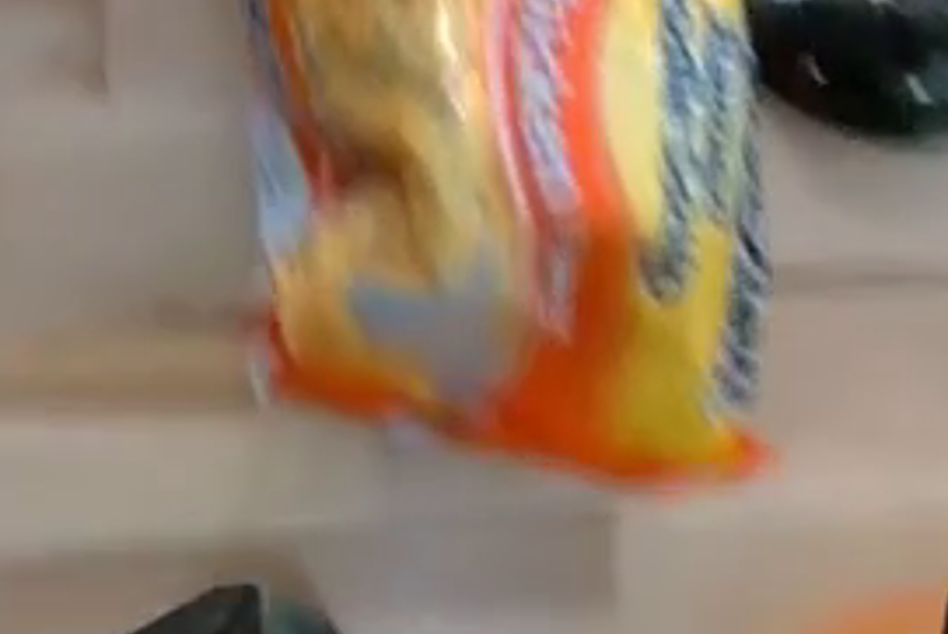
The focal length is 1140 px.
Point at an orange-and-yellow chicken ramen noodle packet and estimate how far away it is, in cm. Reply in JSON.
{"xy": [505, 145], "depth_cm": 18.1}
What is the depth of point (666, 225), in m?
0.189
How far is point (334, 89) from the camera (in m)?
0.184
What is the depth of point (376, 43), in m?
0.181
